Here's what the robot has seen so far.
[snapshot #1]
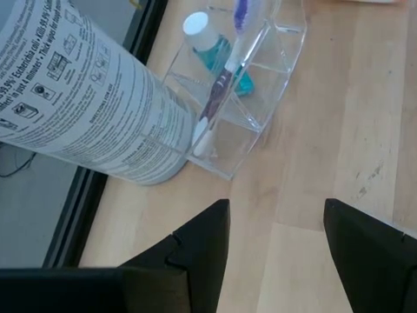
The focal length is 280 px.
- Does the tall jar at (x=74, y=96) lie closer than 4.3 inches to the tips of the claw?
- no
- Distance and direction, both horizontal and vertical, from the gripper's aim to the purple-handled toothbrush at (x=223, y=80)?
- 1.1 inches to the left and 1.6 inches up
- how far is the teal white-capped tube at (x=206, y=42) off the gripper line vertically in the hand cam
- 2.6 inches up
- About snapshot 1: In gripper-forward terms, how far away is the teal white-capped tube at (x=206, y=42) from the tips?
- 5.8 inches
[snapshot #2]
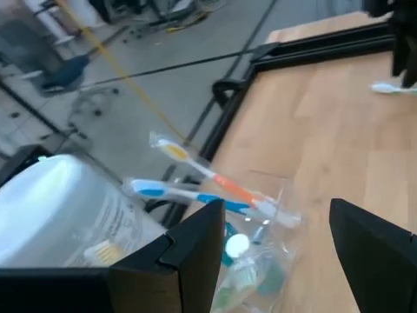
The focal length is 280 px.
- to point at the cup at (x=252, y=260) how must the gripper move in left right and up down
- 0.3 inches to the left and 2.2 inches down
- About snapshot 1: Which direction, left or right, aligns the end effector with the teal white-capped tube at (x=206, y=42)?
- left
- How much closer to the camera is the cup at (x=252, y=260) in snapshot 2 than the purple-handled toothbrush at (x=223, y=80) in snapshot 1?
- 1.4 inches
